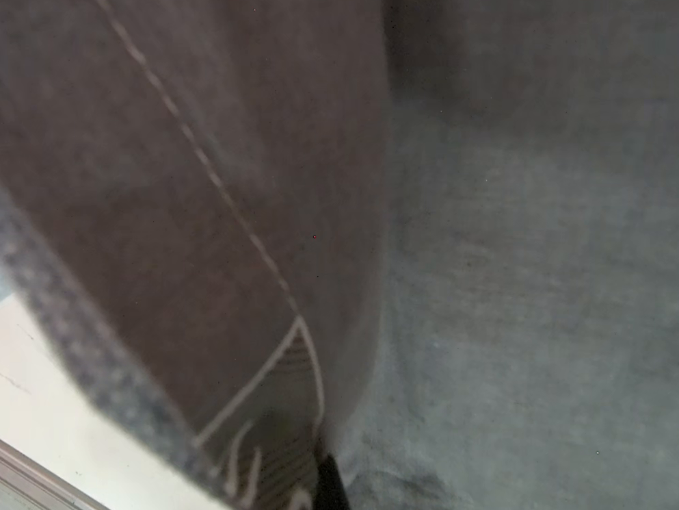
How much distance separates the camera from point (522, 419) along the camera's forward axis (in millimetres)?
118

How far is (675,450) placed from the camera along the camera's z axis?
0.350 ft

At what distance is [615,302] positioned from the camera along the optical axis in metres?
0.097

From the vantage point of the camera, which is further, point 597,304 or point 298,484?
point 597,304

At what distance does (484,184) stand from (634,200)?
0.025m

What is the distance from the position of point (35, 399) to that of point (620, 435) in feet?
0.861

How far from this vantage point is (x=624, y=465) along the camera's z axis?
0.369 feet

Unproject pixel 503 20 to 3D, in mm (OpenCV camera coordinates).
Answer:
(27, -37, 78)

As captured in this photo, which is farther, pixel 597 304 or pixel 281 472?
pixel 597 304

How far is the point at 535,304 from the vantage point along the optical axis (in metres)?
0.103

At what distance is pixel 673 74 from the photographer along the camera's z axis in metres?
0.075

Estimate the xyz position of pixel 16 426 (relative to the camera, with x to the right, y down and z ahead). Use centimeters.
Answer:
(-19.5, 9.6, 26.5)

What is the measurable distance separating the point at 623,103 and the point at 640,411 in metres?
0.062

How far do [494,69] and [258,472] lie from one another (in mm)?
74

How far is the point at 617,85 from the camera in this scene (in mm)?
78

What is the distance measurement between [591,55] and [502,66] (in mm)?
13

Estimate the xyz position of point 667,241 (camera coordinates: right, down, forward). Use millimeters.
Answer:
(58, -3, 88)

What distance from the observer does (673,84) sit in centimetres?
7.6

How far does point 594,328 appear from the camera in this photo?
101 mm
